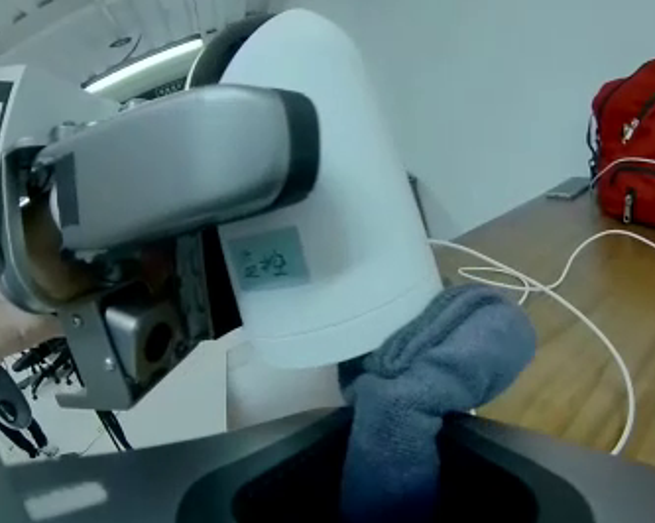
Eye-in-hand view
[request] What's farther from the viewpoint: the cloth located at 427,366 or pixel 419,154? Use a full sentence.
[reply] Out of the cloth located at 427,366 and pixel 419,154, the one further from the camera is pixel 419,154.
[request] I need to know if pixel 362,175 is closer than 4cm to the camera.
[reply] Nope
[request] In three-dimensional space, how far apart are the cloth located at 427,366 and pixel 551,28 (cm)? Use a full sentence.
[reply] A straight line from the cloth located at 427,366 to pixel 551,28 would be 97.2cm long.
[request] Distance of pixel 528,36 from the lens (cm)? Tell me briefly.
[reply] The camera is separated from pixel 528,36 by 61.3cm.
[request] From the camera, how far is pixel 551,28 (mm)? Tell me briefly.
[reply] Looking through the camera, pixel 551,28 is about 533mm away.
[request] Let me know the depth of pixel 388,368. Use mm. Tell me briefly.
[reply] The camera is separated from pixel 388,368 by 87mm.
